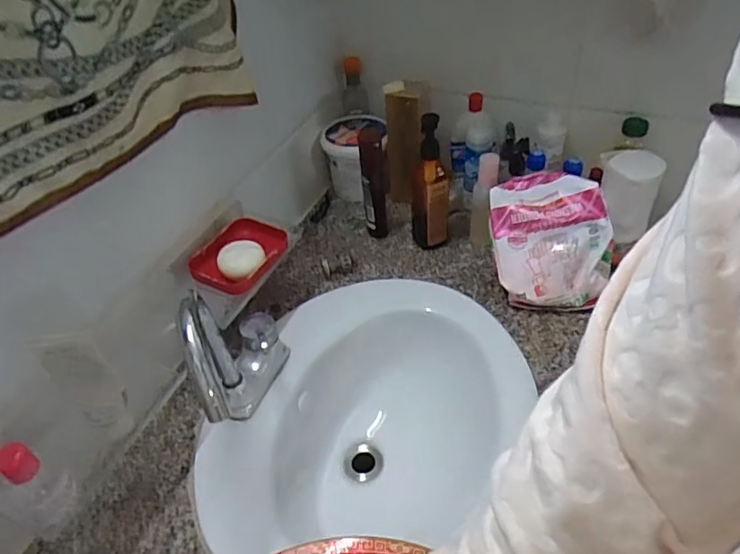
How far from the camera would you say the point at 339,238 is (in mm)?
1064

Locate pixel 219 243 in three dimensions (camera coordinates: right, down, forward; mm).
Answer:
(-228, -50, 826)

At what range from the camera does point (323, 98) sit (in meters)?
1.135

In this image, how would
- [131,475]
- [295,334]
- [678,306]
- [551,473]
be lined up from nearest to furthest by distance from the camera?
[678,306], [551,473], [131,475], [295,334]

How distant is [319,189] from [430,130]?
395mm

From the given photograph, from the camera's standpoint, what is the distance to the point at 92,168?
602 mm

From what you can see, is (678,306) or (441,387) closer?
(678,306)

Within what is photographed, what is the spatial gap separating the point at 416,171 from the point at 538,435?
741mm

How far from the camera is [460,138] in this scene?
1.062 meters

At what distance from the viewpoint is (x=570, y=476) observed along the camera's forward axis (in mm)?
267

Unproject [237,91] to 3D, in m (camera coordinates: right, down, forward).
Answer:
(-0.190, -0.267, 0.783)

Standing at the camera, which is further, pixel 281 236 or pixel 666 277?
pixel 281 236

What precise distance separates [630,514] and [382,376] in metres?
0.619

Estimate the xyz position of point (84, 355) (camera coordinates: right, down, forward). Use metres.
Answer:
(-0.283, 0.078, 0.541)

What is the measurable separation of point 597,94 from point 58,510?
0.986 metres

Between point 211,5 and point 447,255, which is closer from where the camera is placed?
point 211,5

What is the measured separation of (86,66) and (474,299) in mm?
628

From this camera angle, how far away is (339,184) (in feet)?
3.777

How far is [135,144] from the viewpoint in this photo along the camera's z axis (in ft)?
2.141

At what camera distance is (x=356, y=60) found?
3.813 ft

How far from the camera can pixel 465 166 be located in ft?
3.458

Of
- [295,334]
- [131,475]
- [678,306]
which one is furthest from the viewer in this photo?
[295,334]

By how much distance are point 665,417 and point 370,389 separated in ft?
2.107
